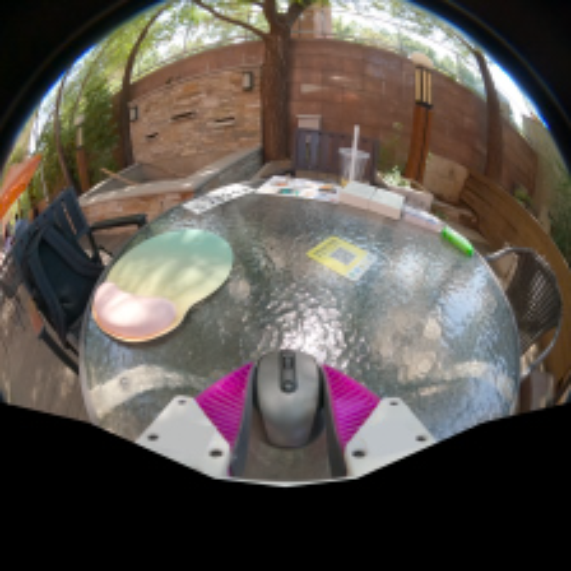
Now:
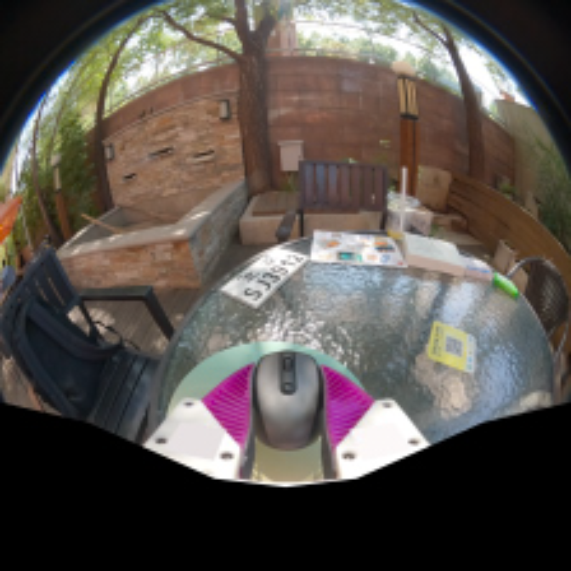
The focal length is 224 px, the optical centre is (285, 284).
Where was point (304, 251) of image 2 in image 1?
[255, 186]
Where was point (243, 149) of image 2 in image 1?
[262, 118]
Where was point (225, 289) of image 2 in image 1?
[185, 205]
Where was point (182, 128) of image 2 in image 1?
[205, 95]
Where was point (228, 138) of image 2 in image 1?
[248, 107]
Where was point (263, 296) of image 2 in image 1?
[206, 208]
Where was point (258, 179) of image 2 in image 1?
[274, 147]
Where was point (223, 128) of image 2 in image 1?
[244, 98]
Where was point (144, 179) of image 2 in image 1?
[165, 139]
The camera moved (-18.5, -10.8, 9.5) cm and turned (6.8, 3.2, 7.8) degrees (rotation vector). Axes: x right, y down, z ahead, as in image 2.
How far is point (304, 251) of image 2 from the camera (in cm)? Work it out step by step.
Same point in image 1: (255, 186)
Lens distortion: too large to triangulate
Depth: about 48.6 cm
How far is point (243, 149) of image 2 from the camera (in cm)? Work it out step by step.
Same point in image 1: (262, 118)
Lens distortion: too large to triangulate
Depth: about 254.2 cm
